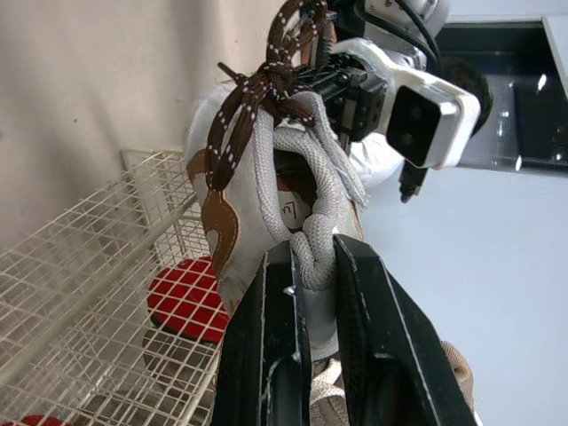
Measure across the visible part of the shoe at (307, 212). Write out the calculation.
Physical span ≈ 5.6 cm
Endpoints: (207, 238), (366, 197)
Span in pixels = √((366 - 207)² + (238 - 197)²) = 164 px
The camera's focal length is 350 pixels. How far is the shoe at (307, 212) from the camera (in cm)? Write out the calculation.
Distance from the camera = focal length × physical span / span in pixels = 350 × 5.6 / 164 = 12.0 cm
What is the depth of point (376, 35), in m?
0.275
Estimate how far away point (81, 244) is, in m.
0.253
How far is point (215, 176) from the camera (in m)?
0.116
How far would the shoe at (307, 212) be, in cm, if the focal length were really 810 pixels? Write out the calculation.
Distance from the camera = focal length × physical span / span in pixels = 810 × 5.6 / 164 = 27.7 cm
